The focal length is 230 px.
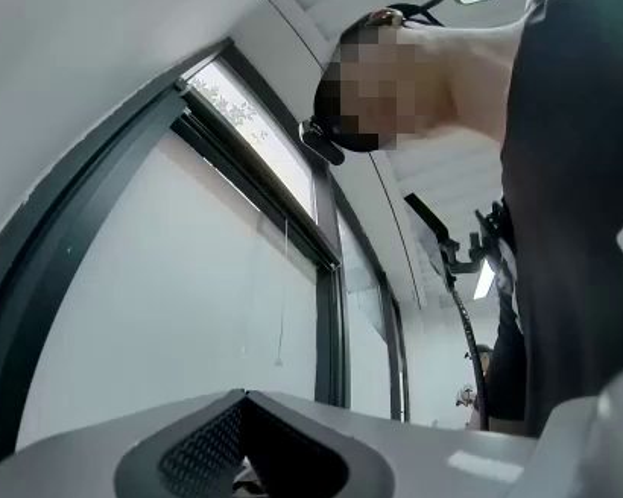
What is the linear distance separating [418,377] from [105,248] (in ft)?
12.49

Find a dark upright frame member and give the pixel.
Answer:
(9, 339)

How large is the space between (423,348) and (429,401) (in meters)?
0.77

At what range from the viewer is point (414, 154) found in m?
2.02

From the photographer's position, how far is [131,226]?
0.34 meters

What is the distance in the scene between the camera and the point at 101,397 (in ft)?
0.63

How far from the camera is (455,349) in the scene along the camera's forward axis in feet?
10.30

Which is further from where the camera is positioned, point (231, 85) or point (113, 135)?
point (231, 85)

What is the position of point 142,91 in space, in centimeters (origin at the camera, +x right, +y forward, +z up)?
(-30.6, 33.7, 33.2)

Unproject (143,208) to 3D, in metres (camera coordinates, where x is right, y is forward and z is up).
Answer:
(-0.323, 0.375, 0.092)

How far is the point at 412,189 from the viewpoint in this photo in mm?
2310

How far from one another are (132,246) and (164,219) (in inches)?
4.14

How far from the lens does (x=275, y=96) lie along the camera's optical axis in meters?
1.29

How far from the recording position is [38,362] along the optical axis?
5.20 inches

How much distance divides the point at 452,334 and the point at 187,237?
12.880 feet

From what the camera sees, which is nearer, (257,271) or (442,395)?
(257,271)

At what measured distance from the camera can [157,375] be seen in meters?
0.29

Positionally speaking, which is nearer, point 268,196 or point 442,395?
point 268,196
